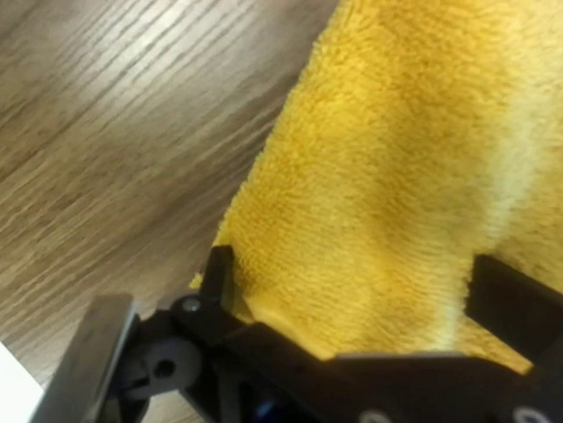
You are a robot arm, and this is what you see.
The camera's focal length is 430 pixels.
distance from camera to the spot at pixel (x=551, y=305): 11.6 centimetres
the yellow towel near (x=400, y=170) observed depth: 14.3 centimetres
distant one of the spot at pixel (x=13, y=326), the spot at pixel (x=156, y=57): The spot at pixel (x=13, y=326)
